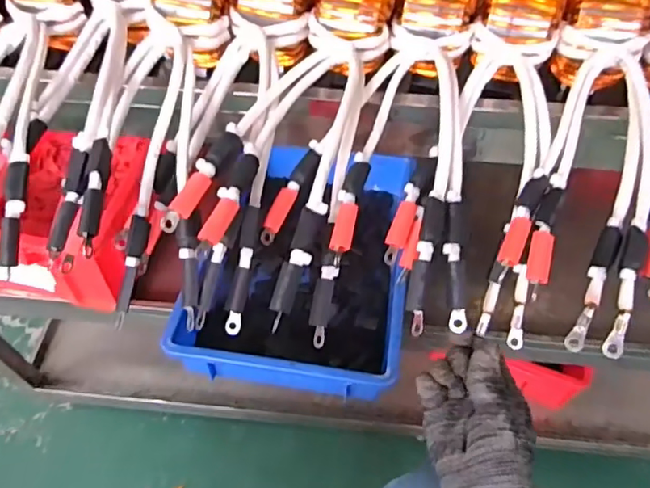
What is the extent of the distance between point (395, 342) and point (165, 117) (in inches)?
15.66

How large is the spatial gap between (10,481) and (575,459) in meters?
1.236

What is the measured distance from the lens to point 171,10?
455mm

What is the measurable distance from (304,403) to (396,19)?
0.902m

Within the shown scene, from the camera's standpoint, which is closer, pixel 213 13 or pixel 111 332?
pixel 213 13

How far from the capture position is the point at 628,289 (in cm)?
35.9

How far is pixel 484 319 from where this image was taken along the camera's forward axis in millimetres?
404

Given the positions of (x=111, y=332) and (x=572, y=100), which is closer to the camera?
(x=572, y=100)

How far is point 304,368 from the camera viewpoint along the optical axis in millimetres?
672

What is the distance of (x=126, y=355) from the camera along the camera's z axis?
3.905ft

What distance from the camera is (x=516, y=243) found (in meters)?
0.367

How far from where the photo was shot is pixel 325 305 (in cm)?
38.8

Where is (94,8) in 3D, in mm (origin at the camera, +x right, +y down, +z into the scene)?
(-198, -201, 473)

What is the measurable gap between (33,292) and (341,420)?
665 mm

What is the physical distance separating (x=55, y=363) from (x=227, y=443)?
42.1cm

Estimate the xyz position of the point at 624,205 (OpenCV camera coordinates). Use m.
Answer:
(0.212, -0.026, 0.383)

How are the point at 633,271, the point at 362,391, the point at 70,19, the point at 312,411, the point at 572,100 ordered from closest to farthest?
the point at 633,271, the point at 572,100, the point at 70,19, the point at 362,391, the point at 312,411

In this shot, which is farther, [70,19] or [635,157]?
[70,19]

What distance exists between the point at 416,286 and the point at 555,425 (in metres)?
0.974

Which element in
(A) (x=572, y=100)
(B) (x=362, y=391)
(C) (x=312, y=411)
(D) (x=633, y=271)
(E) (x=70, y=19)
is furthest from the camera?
(C) (x=312, y=411)

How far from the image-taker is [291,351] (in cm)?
71.5

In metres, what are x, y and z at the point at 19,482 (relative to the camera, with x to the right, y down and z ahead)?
(-0.669, 0.524, 1.158)

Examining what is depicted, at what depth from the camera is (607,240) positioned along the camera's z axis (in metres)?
0.379
